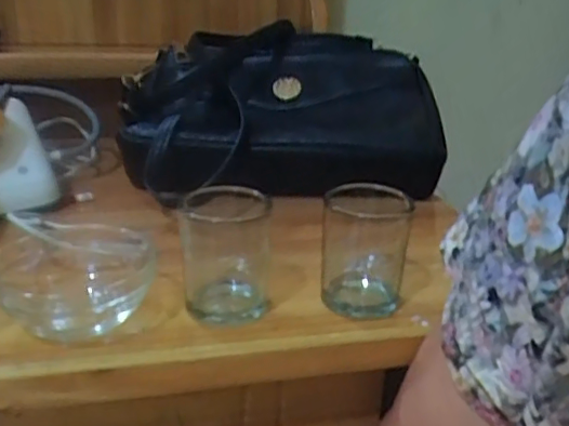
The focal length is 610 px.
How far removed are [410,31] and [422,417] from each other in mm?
423

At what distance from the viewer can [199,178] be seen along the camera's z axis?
1.735ft

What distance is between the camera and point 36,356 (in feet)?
1.031

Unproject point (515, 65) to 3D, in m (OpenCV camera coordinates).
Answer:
(0.302, -0.193, 0.793)

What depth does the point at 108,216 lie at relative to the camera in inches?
19.44

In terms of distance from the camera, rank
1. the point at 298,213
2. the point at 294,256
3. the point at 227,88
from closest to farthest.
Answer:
the point at 294,256, the point at 298,213, the point at 227,88

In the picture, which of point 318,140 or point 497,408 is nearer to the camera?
point 497,408

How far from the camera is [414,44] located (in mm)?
625

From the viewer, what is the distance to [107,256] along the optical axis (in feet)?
1.311

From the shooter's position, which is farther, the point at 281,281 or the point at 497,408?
the point at 281,281

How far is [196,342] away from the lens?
333mm

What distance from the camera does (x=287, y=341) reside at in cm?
33.8

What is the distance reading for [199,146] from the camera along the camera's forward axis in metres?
0.499

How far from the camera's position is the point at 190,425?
37.3cm

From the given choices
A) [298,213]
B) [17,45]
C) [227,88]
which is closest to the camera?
[298,213]

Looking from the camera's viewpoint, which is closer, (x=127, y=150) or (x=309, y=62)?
(x=127, y=150)

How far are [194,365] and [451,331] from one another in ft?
0.446

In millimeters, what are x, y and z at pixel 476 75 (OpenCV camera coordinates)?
(235, -169, 740)

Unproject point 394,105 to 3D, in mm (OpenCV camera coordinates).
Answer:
(103, -101, 567)

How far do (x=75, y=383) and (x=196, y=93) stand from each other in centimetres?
29.7

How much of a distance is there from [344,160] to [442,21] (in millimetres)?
258

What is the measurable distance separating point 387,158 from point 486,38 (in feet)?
1.041

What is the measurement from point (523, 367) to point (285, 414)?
0.171m
